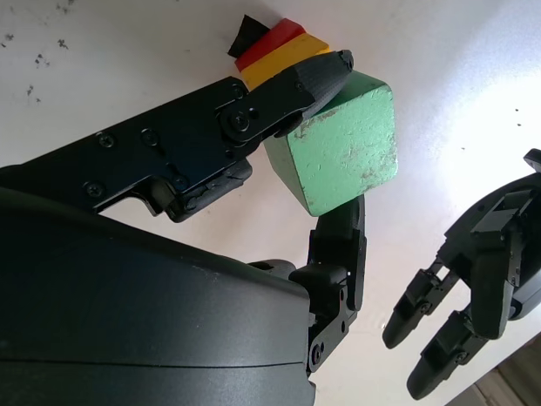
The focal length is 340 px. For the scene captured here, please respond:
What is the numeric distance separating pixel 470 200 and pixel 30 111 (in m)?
0.43

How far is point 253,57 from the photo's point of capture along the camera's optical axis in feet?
0.78

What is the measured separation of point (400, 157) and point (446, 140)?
49mm

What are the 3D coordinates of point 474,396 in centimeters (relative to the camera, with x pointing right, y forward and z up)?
(103.3, 168.4, -98.2)

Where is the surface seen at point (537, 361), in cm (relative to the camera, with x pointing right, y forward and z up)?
(136.5, 168.9, -80.7)

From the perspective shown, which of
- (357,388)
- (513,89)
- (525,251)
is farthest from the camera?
(357,388)

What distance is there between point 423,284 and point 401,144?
0.14 metres

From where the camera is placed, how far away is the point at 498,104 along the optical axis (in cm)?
32.0

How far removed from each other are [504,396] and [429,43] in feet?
6.84

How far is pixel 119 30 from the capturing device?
0.786 feet

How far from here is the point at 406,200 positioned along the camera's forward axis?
37.2cm

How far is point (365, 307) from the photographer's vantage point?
0.47 metres

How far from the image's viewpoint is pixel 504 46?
288 millimetres

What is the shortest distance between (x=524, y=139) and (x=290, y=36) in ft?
0.95

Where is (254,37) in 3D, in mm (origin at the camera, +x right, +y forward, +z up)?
(-12, 255, 124)

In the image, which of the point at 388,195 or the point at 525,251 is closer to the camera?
the point at 525,251

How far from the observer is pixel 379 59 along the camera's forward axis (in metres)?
0.28

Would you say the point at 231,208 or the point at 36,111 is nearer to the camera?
the point at 36,111

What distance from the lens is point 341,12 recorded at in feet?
0.84

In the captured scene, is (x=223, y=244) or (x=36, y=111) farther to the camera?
(x=223, y=244)

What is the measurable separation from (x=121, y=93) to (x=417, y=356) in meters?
0.60

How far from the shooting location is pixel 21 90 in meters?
0.25

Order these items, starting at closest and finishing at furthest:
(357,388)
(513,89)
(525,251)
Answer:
(525,251), (513,89), (357,388)
